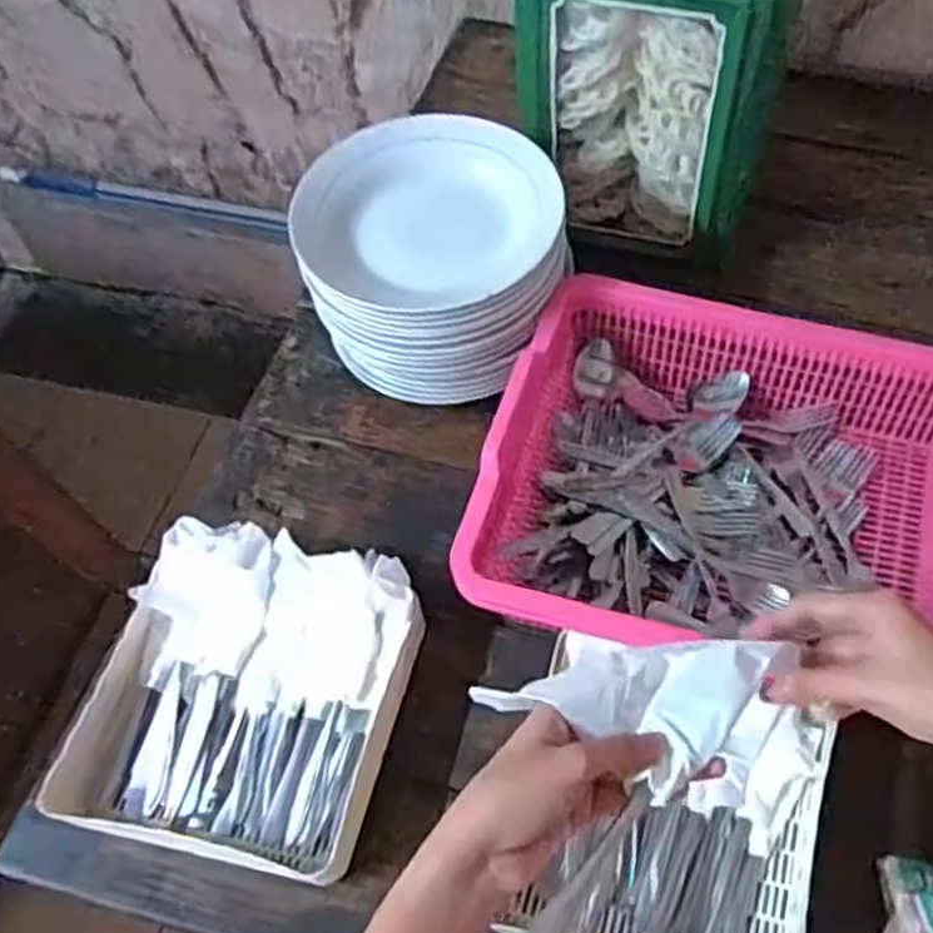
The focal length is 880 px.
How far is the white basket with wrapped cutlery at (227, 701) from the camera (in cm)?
65.6
